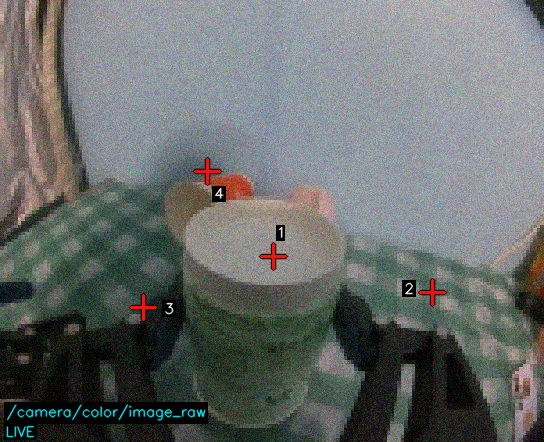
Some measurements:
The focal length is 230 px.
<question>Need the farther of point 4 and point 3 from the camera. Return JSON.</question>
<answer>{"estimate": "point 4"}</answer>
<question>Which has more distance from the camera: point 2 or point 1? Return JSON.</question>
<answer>{"estimate": "point 2"}</answer>
